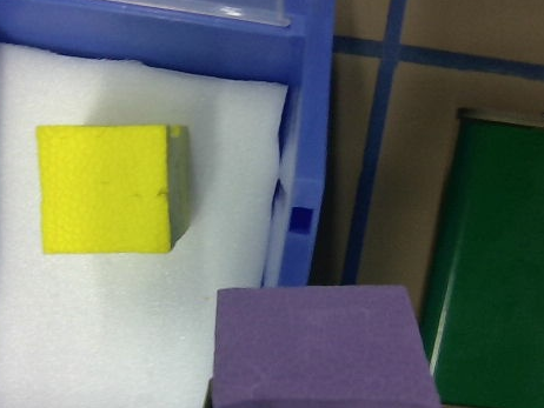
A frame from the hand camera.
1. For this image, determine the depth of pixel (22, 159). Give it in inches.
Close to 12.1 inches.
2. How far is the purple block located at (323, 372) from where the picture was taken in inches?
Its depth is about 5.1 inches.
3. How far from pixel (327, 341) is pixel (166, 109) in inches?
Approximately 8.1 inches.
4. Quick one: depth of pixel (327, 341) in inches?
Depth: 5.4 inches.
